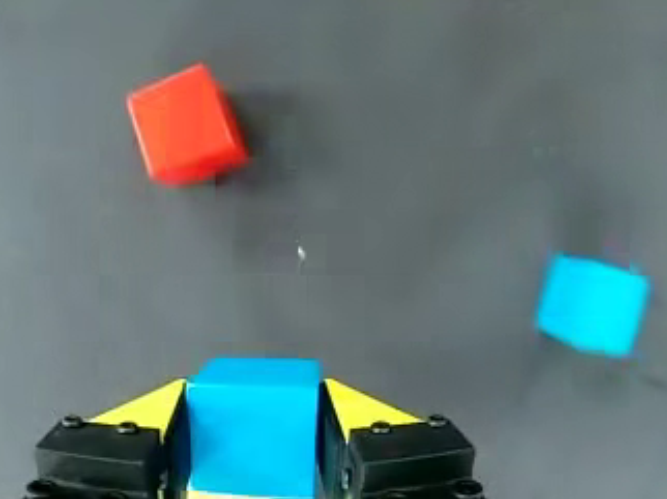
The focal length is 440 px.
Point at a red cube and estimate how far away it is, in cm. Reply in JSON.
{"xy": [185, 127], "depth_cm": 13.4}
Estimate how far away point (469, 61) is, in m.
0.15
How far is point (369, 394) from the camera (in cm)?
15.7
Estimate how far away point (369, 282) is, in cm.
15.7
